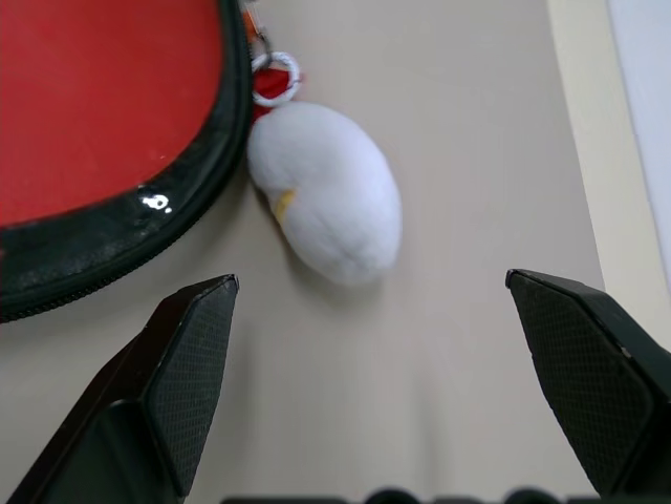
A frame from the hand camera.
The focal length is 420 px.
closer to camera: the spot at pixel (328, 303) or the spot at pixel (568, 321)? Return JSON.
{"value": "spot at pixel (568, 321)"}
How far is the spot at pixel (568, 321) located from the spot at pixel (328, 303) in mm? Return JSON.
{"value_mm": 109}
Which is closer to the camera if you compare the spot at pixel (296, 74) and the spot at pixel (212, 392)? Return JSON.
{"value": "spot at pixel (212, 392)"}
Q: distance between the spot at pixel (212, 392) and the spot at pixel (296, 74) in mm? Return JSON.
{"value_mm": 142}
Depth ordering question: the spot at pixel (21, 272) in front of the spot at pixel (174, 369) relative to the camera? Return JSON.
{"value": false}
